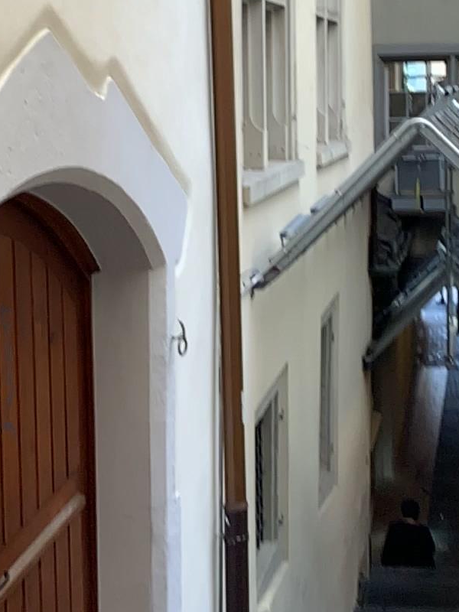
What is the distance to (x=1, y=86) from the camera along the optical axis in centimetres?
284

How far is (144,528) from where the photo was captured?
4591 millimetres

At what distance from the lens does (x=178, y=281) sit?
458cm

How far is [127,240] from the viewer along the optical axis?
4.16 meters

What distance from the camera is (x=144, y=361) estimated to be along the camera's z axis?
14.7 feet
